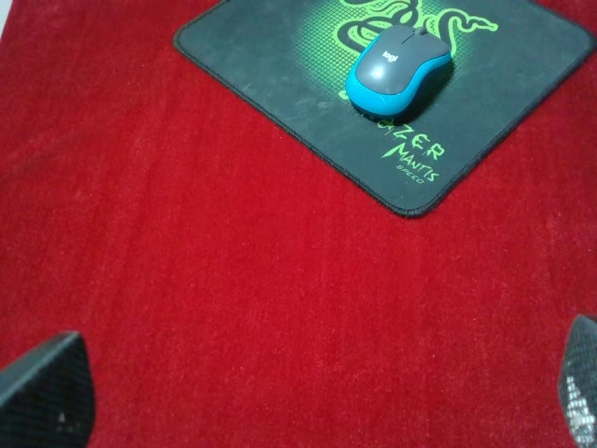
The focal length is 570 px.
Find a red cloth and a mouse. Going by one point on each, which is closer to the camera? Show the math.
Red cloth: at (254, 305), depth ~ 37.0 cm
Mouse: at (384, 79), depth ~ 41.9 cm
Depths: 37.0 < 41.9
Closer to the camera: red cloth
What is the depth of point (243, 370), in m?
0.349
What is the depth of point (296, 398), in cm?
33.9
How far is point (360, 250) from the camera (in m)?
0.387
